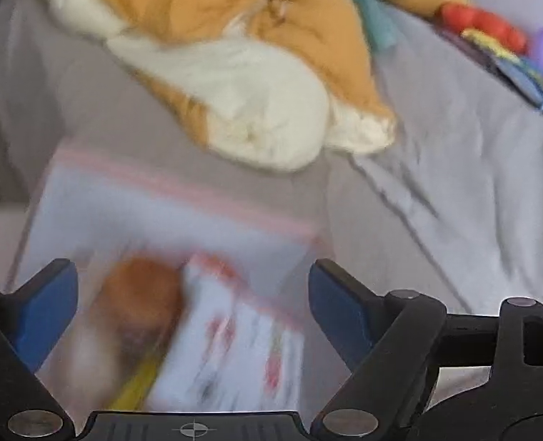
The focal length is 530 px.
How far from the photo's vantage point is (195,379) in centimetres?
24.3

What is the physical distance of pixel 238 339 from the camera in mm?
271

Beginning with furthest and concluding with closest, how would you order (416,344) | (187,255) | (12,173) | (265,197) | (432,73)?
(432,73) > (12,173) > (265,197) > (187,255) > (416,344)

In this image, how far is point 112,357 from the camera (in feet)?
0.851

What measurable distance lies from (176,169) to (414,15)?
2.240 feet

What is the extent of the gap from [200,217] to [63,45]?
2.076 ft

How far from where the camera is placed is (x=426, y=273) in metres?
0.752

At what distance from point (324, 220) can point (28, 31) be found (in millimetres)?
637

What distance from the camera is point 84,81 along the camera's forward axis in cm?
75.7

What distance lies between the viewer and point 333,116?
88.1cm

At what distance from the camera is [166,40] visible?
798 millimetres

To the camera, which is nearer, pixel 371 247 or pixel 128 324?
pixel 128 324

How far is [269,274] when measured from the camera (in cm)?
38.9

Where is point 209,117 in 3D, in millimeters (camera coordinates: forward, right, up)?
(722, -84, 141)

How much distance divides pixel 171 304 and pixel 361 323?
18.5cm

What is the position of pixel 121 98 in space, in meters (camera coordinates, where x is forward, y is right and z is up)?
(0.742, -0.216, 0.175)

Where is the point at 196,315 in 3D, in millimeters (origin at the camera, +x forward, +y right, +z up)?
(269, -37, -49)

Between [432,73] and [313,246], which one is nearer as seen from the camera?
[313,246]

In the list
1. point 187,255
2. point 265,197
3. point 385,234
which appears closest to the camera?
point 187,255

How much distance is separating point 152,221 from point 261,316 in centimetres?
10.5

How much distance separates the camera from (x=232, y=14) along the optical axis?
2.707 feet

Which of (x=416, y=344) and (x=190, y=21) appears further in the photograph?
(x=190, y=21)

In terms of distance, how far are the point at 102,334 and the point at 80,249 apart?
9.2 centimetres
